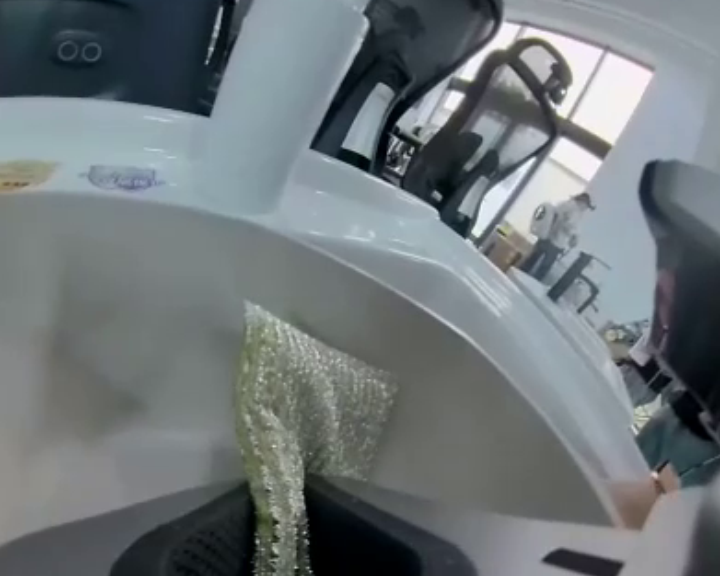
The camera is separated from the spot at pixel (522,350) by 0.216 metres.
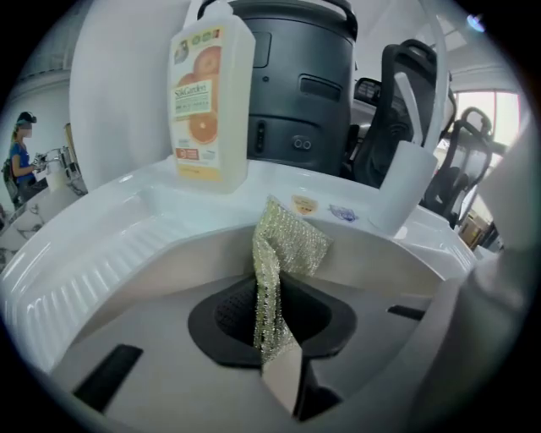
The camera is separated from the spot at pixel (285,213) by 0.119 metres.
